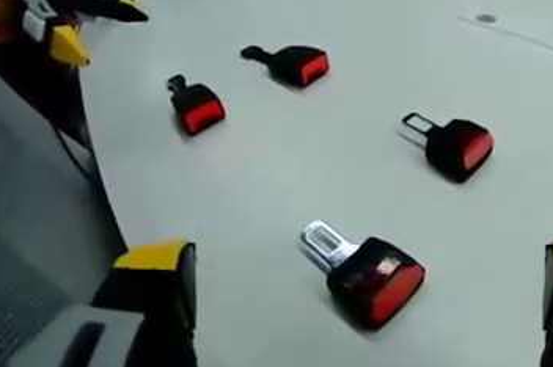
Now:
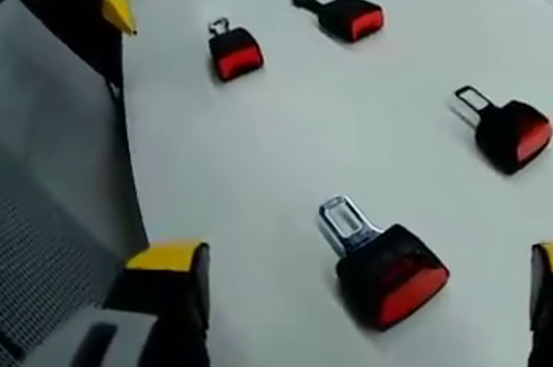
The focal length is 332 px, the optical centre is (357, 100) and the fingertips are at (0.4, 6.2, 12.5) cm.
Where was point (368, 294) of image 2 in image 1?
[356, 299]
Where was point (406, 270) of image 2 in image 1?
[386, 274]
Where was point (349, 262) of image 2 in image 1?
[335, 276]
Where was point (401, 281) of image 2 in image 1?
[383, 283]
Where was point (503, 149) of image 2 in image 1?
[451, 162]
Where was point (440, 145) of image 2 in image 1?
[394, 165]
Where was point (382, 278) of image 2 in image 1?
[364, 284]
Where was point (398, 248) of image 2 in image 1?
[376, 257]
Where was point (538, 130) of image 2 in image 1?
[480, 141]
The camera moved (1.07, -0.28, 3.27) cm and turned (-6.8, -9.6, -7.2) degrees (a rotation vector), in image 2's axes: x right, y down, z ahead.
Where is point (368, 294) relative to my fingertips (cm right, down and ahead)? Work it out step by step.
Match in image 1: (356, 299)
Lens distortion: too large to triangulate
Depth by eye ≈ 14.6 cm
Right of the camera ≈ 0.5 cm
Down from the camera ≈ 9.7 cm
Offset = (right, down, depth) - fingertips = (0.5, 9.7, 14.6) - (0.4, 6.2, 12.5) = (0.1, 3.5, 2.1) cm
Between the fingers? no
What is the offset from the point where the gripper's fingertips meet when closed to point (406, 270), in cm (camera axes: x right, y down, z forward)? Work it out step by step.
Match in image 1: (386, 274)
Lens distortion: large, but it has little effect on this depth
With the camera's turn undone = (386, 274) rotated by (6.8, 9.6, 7.2) degrees = (421, 235)
Parallax in y = 235 - 270 = -35 px
Pixels from centre = 235 - 100 = 135 px
Depth = (focal length * move down - pixels from centre * move ahead) / parallax = (332 * (-0.28) - 135 * 3.27) / (-35) = (-92.96 - 441.45) / (-35) = -534.41 / (-35) = 15.3 cm
Right of the camera ≈ 2.5 cm
Down from the camera ≈ 8.8 cm
Offset = (right, down, depth) - fingertips = (2.5, 8.8, 15.3) - (0.4, 6.2, 12.5) = (2.1, 2.6, 2.8) cm
Between the fingers? no
